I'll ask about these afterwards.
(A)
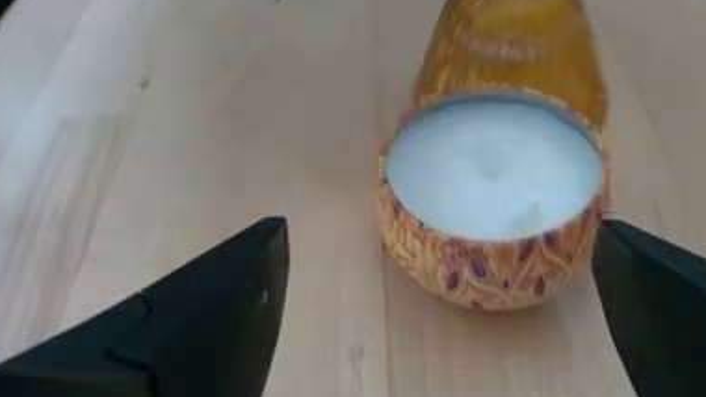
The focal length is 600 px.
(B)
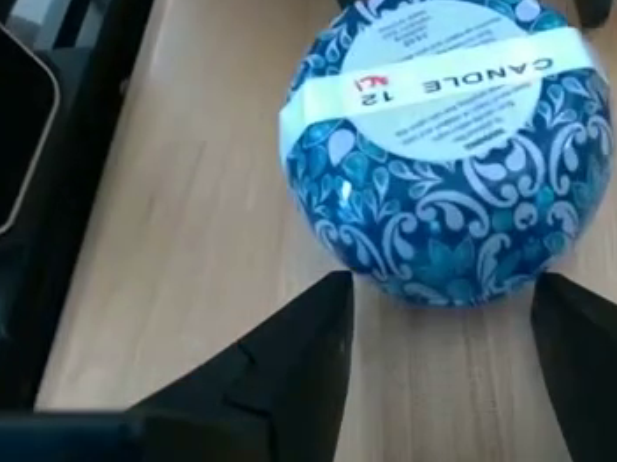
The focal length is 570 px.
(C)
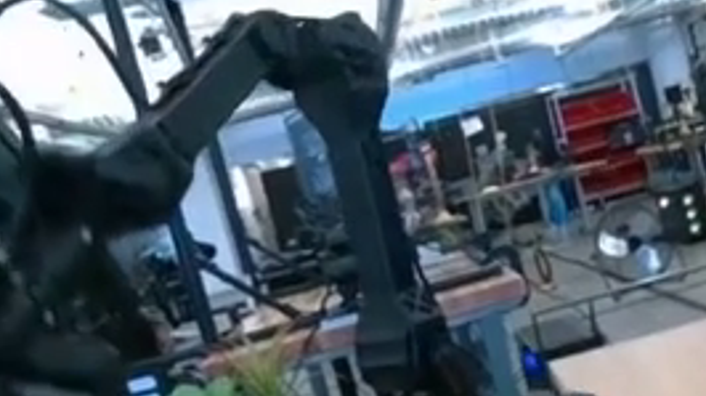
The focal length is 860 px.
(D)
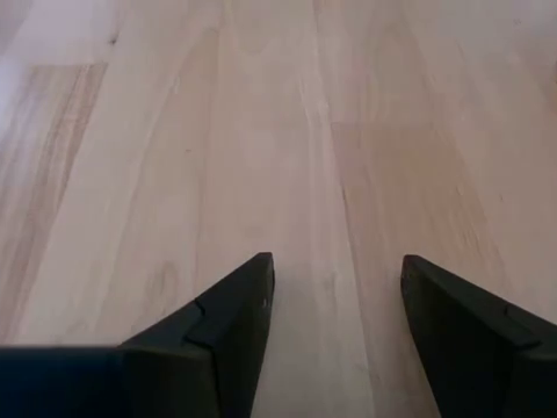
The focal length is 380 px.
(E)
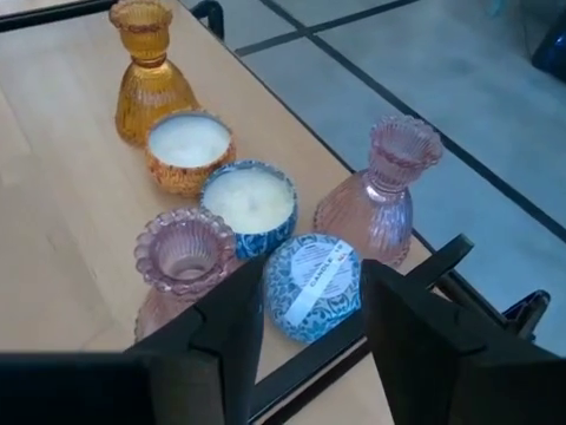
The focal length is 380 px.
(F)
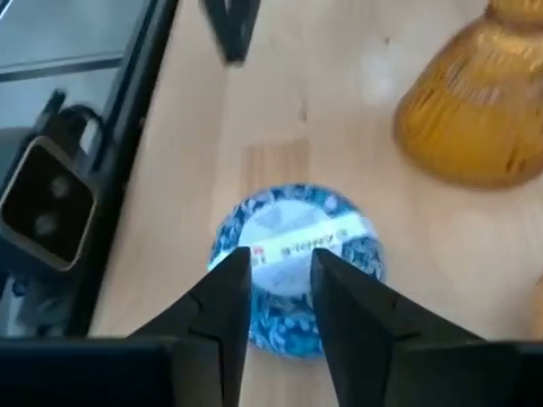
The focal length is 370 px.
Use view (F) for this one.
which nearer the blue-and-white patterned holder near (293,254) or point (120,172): the blue-and-white patterned holder near (293,254)
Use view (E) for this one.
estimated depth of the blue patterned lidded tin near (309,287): 20.4 cm
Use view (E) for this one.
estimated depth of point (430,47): 240.4 cm
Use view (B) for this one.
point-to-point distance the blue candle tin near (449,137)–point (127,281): 8.0 cm
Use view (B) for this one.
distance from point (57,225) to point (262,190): 4.6 cm
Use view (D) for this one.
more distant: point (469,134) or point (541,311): point (469,134)
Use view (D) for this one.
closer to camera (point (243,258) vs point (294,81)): point (243,258)
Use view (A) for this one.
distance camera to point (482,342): 16.0 cm
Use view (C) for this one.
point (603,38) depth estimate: 533.0 cm
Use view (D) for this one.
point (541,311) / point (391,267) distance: 4.5 cm
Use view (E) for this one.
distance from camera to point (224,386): 6.2 cm
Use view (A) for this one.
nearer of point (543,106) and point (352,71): point (543,106)
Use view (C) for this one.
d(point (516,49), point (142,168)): 500.4 cm
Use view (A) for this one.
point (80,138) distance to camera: 23.5 cm
